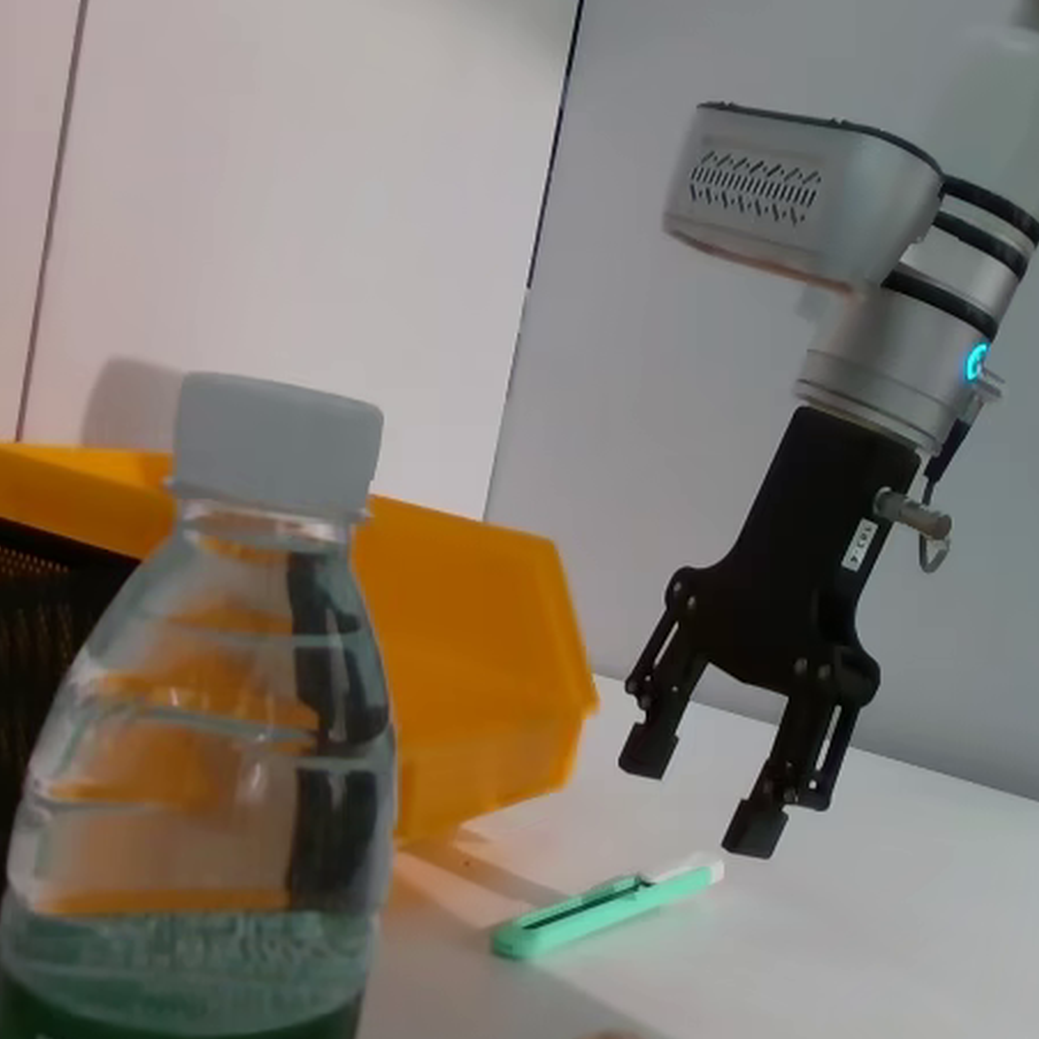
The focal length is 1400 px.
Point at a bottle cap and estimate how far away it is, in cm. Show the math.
Pixel: (270, 444)
Edge pixels: (176, 430), (376, 462)
Span in the image = sqrt((376 - 176)^2 + (462 - 430)^2) = 203 px
Actual span ≈ 3.1 cm
Depth = focal length * actual span / span in the image = 1400 * 3.1 / 203 = 21.4 cm
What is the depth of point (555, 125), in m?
0.898
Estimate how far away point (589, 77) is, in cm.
89.9
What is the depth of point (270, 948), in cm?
21.5
